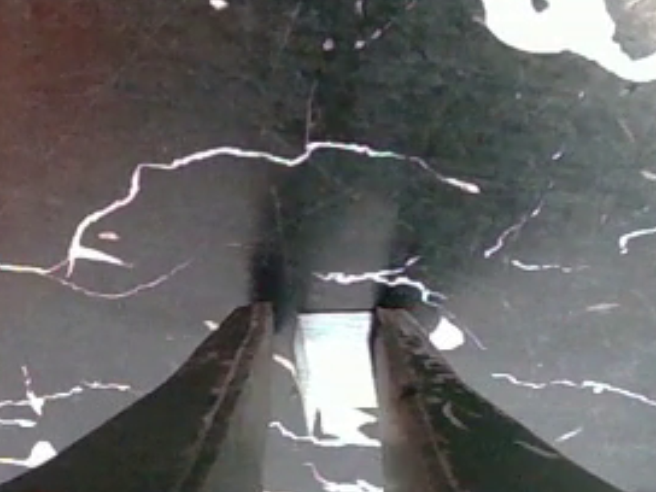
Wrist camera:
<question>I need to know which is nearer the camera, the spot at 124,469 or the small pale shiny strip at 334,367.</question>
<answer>the spot at 124,469</answer>
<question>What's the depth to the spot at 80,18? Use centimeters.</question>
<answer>roughly 12.8 centimeters</answer>
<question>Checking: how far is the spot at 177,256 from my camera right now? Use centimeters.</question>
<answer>roughly 15.0 centimeters</answer>
